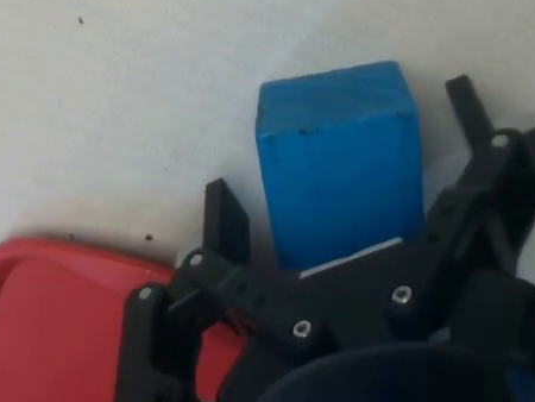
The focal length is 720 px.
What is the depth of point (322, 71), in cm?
25.4
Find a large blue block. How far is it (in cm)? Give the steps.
Pixel: (335, 131)
Endpoints: (262, 179), (419, 152)
Apparent size = sqrt((419 - 262)**2 + (179 - 152)**2) = 159 px
Physical size ~ 4.7 cm
Depth = focal length * physical size / apparent size = 720 * 4.7 / 159 = 21.3 cm
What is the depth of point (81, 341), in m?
0.32
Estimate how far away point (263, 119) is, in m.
0.22
